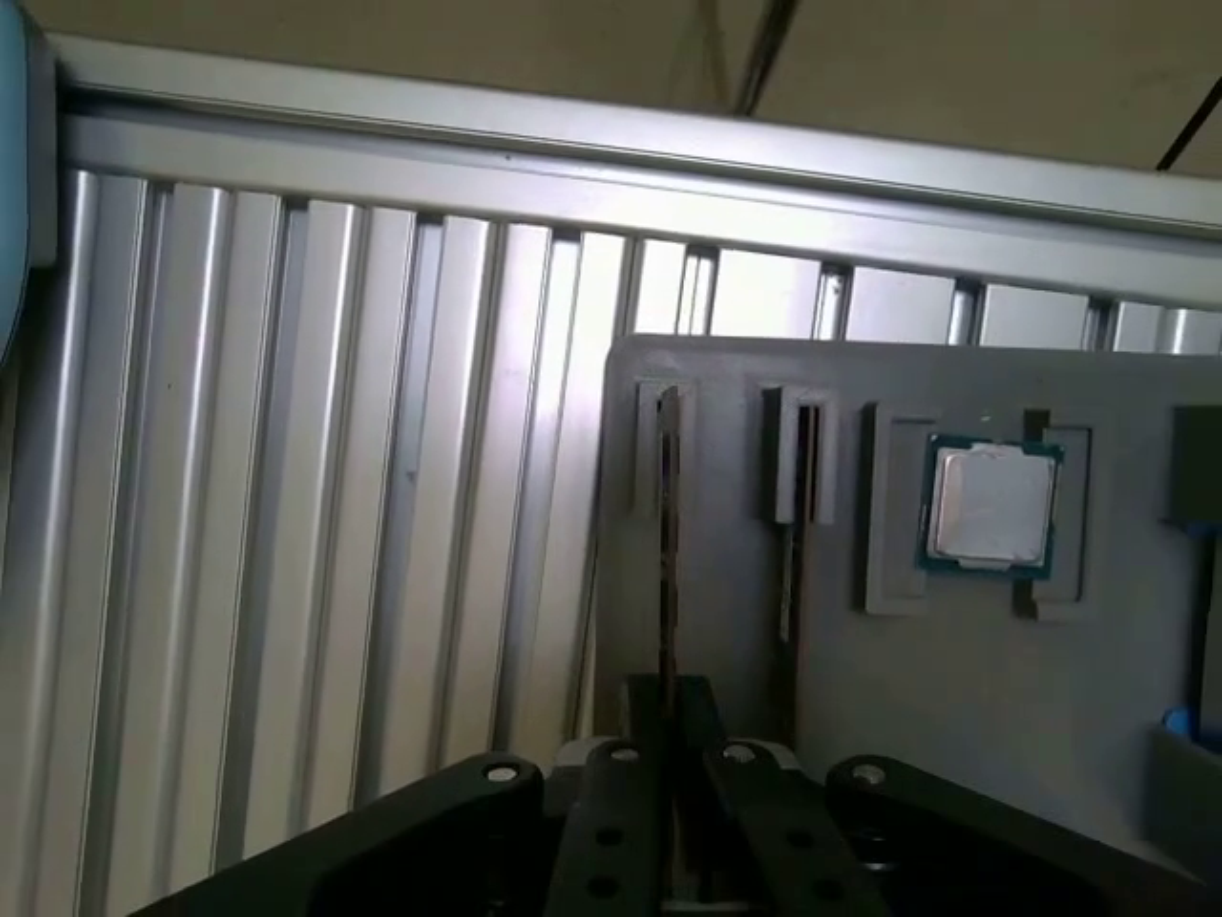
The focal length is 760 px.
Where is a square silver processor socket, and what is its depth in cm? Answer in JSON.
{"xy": [990, 507], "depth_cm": 20.1}
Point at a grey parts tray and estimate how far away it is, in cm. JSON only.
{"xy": [1024, 692], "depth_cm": 21.5}
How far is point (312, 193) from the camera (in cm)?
21.8
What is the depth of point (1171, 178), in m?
0.22
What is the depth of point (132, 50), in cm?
21.4
